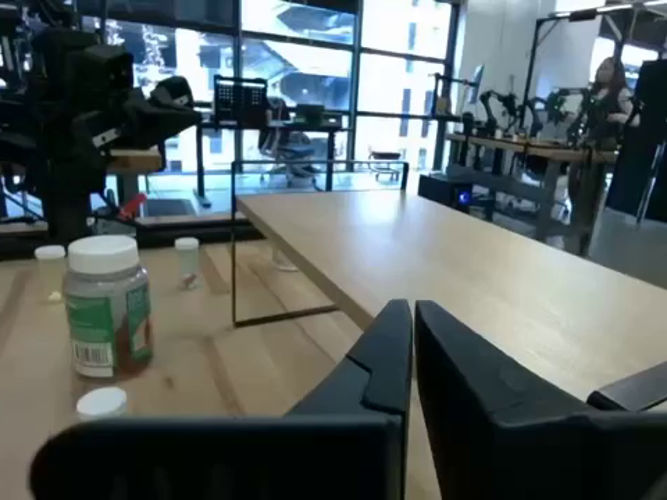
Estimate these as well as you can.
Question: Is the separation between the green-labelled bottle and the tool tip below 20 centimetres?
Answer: no

